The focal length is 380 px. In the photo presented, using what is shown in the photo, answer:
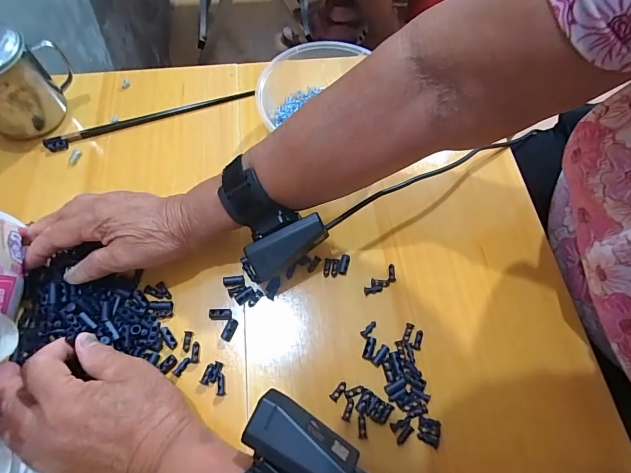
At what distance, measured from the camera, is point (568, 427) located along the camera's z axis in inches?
11.54

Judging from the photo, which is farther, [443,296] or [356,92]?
[443,296]

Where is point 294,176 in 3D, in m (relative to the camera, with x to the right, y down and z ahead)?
(-0.016, -0.045, 0.280)

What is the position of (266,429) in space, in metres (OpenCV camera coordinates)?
(-0.030, 0.118, 0.230)

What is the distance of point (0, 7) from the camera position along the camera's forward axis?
0.486m

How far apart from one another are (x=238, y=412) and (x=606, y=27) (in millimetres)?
329

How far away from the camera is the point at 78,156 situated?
1.298ft

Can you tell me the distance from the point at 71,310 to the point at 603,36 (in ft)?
1.308

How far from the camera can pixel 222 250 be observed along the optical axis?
32.8 centimetres

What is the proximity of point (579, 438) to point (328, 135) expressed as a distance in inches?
11.84

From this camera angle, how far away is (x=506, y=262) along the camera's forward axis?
1.506ft

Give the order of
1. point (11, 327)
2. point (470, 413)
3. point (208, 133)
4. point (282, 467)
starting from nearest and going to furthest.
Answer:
1. point (282, 467)
2. point (11, 327)
3. point (470, 413)
4. point (208, 133)

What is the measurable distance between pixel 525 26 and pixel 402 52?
0.071 meters

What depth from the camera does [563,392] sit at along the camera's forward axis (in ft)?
1.000

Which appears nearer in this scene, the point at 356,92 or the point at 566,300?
the point at 356,92

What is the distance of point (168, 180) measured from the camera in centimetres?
39.0

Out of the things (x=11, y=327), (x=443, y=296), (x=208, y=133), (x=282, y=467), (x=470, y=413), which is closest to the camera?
(x=282, y=467)

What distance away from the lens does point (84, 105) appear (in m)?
0.441

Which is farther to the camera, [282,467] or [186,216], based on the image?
[186,216]

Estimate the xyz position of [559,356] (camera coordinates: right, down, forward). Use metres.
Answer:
(0.207, 0.102, 0.318)

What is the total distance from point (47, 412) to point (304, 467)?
16.7cm

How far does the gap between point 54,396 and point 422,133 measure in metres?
0.298

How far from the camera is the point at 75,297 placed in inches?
12.48
